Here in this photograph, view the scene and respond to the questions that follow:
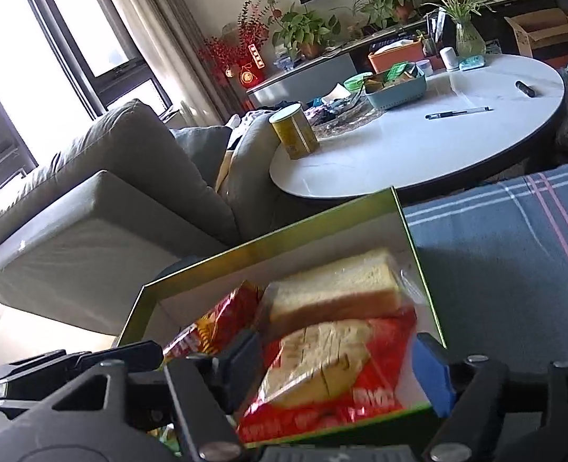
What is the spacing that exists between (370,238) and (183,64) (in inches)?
85.65

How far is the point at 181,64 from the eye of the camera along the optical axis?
84.10 inches

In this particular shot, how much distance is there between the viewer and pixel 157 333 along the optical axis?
384 millimetres

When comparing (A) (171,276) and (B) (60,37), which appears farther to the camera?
(B) (60,37)

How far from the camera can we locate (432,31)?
3.484 ft

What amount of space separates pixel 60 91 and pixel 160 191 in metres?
1.440

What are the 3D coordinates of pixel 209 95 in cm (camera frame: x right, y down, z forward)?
(-47.6, -83.1, 229.9)

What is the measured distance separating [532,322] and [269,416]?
18.4 centimetres

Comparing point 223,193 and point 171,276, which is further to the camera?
point 223,193

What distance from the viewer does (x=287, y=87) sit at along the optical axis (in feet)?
7.447

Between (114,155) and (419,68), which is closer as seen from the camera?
(114,155)

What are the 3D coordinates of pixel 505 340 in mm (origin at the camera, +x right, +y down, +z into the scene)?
(146, 74, 225)

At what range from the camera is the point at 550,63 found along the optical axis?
5.024ft

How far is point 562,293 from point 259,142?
0.842m

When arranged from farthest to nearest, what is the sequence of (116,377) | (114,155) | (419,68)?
(419,68), (114,155), (116,377)

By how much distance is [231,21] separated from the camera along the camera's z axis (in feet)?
7.478

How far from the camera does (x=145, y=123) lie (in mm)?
610

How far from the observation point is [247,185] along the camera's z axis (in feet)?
2.896

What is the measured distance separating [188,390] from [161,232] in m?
0.579

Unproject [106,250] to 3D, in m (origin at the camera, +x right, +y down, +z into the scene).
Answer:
(-0.292, 0.029, 0.598)

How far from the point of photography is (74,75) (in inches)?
65.60

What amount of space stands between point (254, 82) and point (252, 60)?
0.140 meters

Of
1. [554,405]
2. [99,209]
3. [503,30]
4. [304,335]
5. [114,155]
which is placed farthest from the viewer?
[503,30]
